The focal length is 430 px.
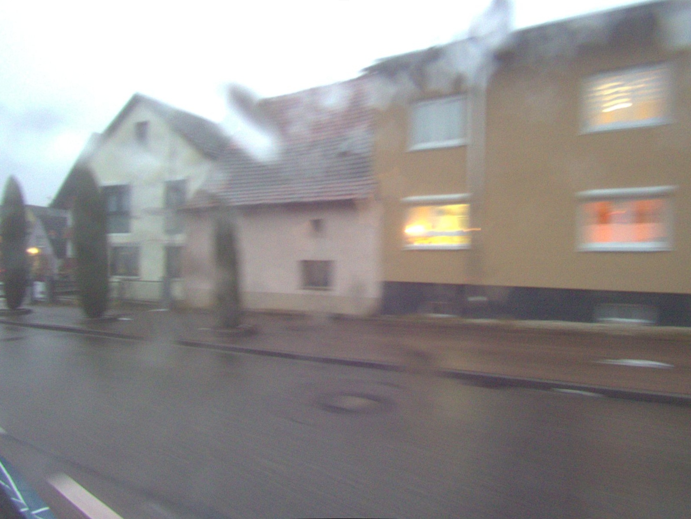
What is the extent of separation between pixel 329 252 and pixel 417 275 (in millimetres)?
2661

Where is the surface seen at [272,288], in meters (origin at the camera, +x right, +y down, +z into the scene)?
(-2.23, 0.87, 13.24)

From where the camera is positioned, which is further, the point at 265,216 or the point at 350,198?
the point at 265,216

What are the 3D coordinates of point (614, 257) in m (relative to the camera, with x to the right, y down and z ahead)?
(5.67, -0.05, 9.06)

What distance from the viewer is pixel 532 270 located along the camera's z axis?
32.1ft

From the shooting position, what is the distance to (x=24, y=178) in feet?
47.0

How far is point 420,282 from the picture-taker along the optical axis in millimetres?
11060

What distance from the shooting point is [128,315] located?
13.4m

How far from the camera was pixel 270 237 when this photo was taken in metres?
13.3

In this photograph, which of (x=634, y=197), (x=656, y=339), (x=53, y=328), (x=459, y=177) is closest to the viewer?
(x=656, y=339)

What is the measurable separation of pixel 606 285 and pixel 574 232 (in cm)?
125

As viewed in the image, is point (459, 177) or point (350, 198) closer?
point (459, 177)

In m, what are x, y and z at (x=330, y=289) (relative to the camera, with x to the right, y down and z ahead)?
(-0.43, 0.82, 12.39)

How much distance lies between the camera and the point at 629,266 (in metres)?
8.94

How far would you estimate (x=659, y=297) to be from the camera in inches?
344

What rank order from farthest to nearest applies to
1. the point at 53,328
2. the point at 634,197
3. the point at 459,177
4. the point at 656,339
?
the point at 53,328 > the point at 459,177 > the point at 634,197 > the point at 656,339

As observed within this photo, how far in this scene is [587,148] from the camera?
30.4ft

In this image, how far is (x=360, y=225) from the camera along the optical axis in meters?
11.8

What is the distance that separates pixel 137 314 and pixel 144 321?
239 centimetres

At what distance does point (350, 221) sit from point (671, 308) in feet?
24.5

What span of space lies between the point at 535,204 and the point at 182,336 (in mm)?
11587

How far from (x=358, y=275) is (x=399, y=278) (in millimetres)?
1223

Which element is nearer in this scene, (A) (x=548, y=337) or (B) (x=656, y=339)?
(B) (x=656, y=339)
